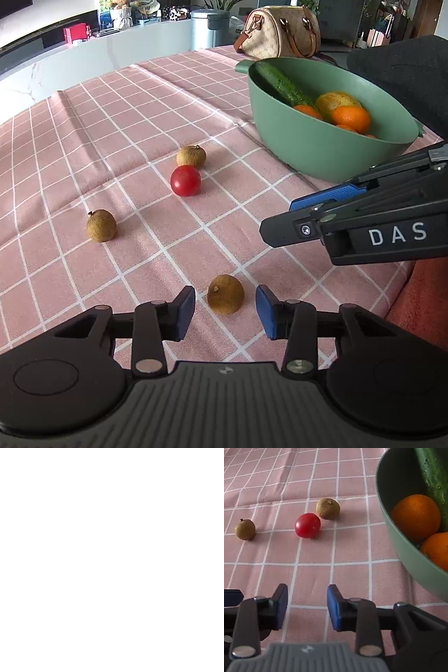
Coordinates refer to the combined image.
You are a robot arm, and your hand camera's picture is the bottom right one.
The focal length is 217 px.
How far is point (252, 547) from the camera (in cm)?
25.7
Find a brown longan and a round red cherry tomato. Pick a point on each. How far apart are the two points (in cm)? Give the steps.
Brown longan: pixel (328, 508), depth ≈ 23.5 cm
Round red cherry tomato: pixel (307, 524), depth ≈ 23.1 cm
Gap in the image plane ≈ 2.9 cm
Depth gap = 23.5 − 23.1 = 0.4 cm
Total distance = √(gap in the image plane² + depth gap²) = √(2.9² + 0.4²) = 2.9 cm
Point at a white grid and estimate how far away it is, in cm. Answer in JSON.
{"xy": [282, 465], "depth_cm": 34.9}
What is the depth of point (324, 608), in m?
0.190
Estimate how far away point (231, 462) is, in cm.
41.9
